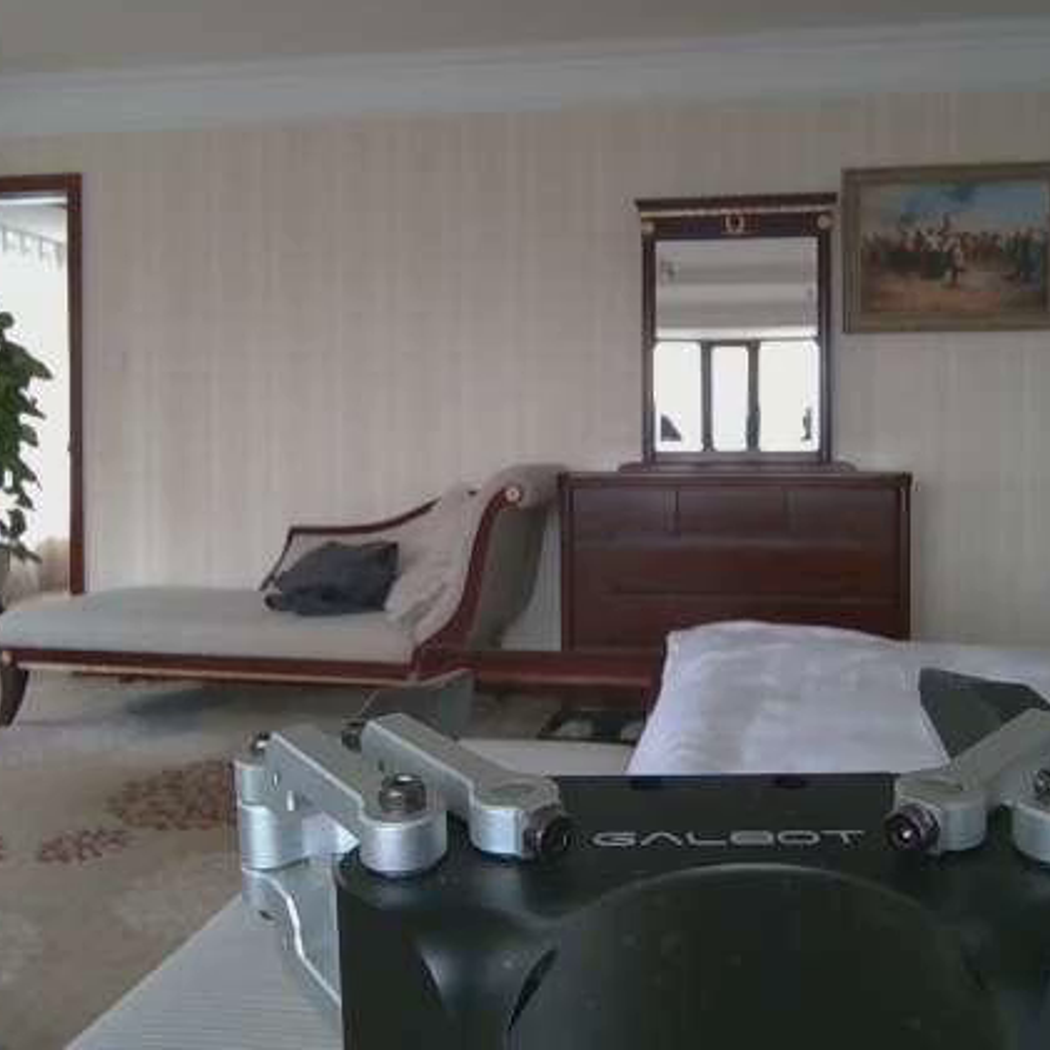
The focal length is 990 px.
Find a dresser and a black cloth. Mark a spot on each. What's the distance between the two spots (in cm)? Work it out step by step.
Dresser: at (672, 549), depth ≈ 327.8 cm
Black cloth: at (345, 577), depth ≈ 334.7 cm
Gap across the image ≈ 111.6 cm
Depth gap = 334.7 - 327.8 = 6.9 cm
Distance = √(gap across the image² + depth gap²) = √(111.6² + 6.9²) = 111.8 cm
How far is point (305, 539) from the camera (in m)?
3.863
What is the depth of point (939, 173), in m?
3.602
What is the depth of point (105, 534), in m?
4.051
